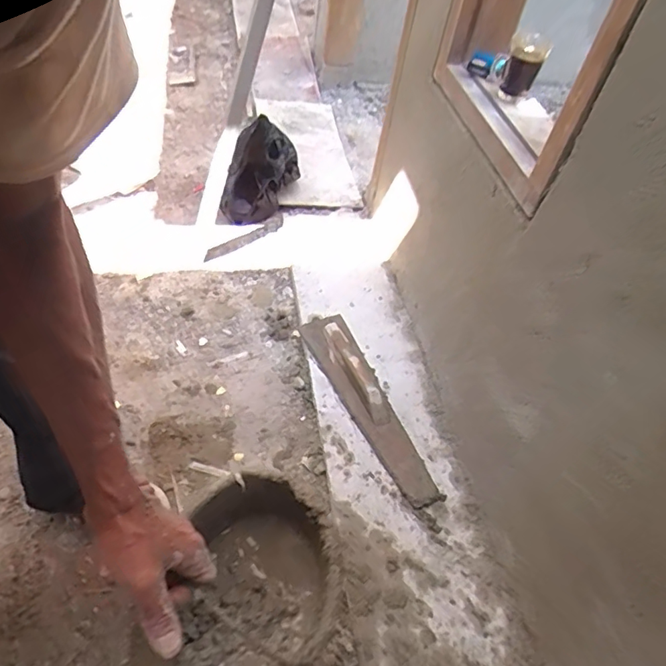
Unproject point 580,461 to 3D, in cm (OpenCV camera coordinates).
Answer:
(38.0, 19.8, 79.9)

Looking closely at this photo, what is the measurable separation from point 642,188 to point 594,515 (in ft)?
1.55

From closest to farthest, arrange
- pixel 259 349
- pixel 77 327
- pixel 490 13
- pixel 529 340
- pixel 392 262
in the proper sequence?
pixel 77 327 < pixel 529 340 < pixel 490 13 < pixel 259 349 < pixel 392 262

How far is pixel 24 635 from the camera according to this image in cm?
88.7

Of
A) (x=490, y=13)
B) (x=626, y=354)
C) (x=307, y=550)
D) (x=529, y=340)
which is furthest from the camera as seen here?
(x=490, y=13)

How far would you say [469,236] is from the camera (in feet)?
3.57

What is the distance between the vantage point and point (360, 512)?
1.07m

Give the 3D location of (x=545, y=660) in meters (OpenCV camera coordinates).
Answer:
(0.368, 0.569, 0.903)

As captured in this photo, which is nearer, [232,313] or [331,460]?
[331,460]

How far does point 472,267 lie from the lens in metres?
1.10

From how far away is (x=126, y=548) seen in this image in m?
0.43

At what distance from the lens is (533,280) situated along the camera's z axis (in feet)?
2.91

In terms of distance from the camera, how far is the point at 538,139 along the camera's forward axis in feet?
2.84

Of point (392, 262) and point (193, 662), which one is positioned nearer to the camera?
point (193, 662)

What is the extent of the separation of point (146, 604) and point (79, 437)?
0.15 m

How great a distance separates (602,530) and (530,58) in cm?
78.6

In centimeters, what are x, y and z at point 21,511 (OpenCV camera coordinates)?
(-59.8, 34.3, 100.1)

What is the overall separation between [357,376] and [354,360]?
4.5 centimetres

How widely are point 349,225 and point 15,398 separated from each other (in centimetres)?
128.0

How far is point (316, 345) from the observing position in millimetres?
1306

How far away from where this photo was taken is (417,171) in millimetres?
1325

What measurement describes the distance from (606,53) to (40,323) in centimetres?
72.6

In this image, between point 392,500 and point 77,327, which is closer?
point 77,327
